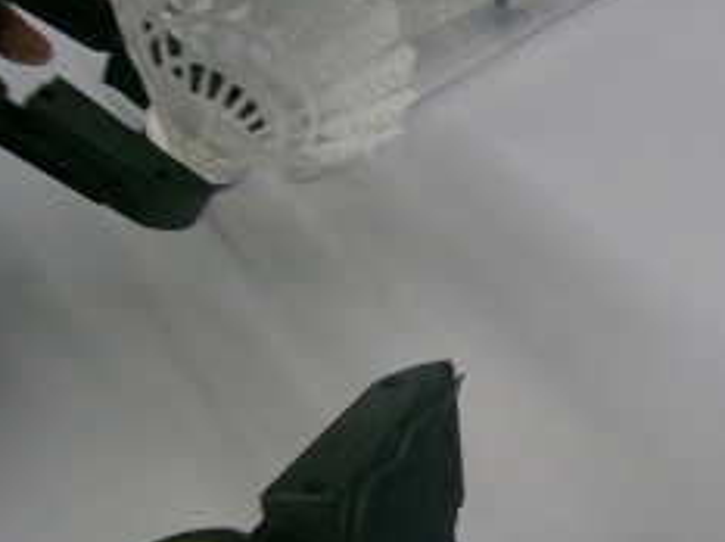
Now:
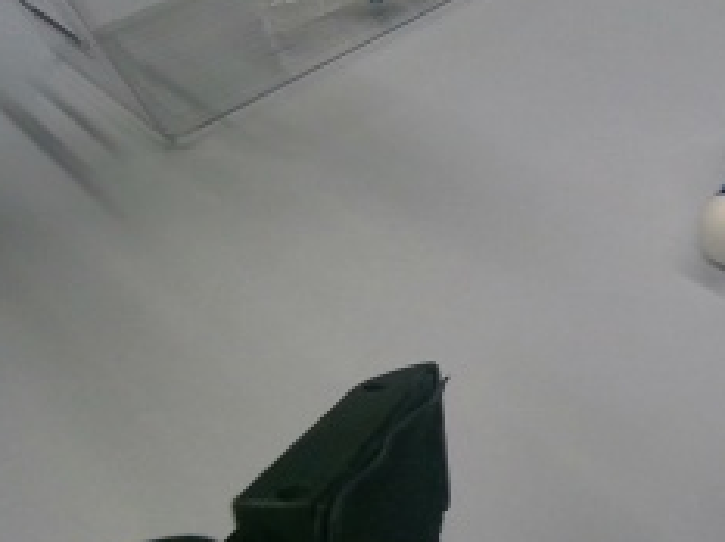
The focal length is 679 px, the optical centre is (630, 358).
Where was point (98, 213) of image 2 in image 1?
[227, 256]
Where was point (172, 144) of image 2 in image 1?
[295, 178]
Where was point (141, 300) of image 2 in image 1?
[273, 369]
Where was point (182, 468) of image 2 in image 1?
out of view
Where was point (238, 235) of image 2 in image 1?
[365, 297]
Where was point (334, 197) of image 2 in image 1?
[463, 259]
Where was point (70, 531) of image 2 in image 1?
out of view
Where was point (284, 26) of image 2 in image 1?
[406, 33]
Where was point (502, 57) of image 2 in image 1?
[637, 87]
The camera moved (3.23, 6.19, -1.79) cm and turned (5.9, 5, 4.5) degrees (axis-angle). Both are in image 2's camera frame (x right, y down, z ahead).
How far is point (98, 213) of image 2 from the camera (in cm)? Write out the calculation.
Same point in image 1: (227, 256)
Lens distortion: too large to triangulate
Depth ~ 28.6 cm
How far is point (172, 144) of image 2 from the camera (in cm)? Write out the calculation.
Same point in image 1: (295, 178)
Lens distortion: small
Corrected for the turn = (295, 178) rotated by (-5.9, -5, -4.5) degrees = (215, 274)
Parallax in y = 274 - 144 = 130 px
Pixels from centre = 274 - 358 = -84 px
Depth = (focal length * move down - pixels from centre * move ahead) / parallax = (679 * 6.19 - (-84) * (-1.79)) / 130 = (4203.01 - 150.36) / 130 = 4052.65 / 130 = 31.2 cm
